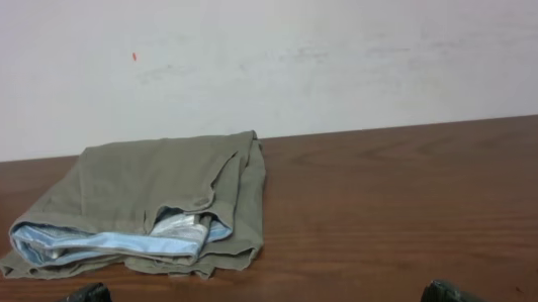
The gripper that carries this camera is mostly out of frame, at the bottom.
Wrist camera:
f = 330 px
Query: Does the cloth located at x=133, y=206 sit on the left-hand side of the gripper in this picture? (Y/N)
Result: Y.
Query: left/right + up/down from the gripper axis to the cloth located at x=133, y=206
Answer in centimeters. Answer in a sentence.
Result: The in-plane displacement from the gripper axis to the cloth located at x=133, y=206 amounts to 16.3cm left and 12.9cm down.
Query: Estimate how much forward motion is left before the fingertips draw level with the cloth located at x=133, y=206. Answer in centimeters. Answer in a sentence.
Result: Along the gripper's pointing direction, the cloth located at x=133, y=206 lies ahead of the fingertips by 27.3cm.
